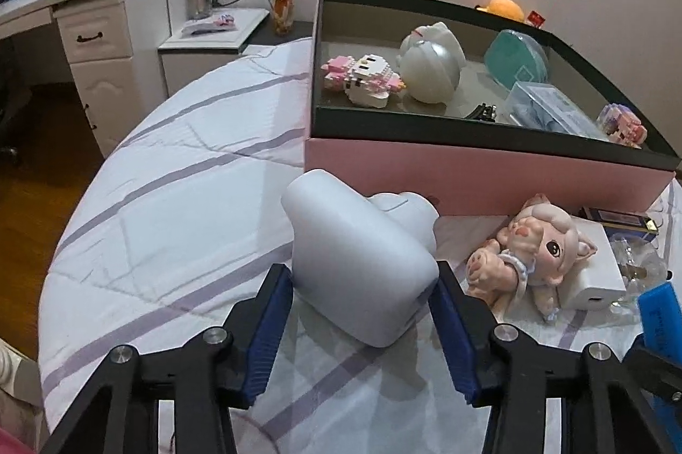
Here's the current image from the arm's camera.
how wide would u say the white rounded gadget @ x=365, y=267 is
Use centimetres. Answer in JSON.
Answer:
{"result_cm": 4.8}
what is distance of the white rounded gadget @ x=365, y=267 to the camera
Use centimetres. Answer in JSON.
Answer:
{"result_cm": 9.5}
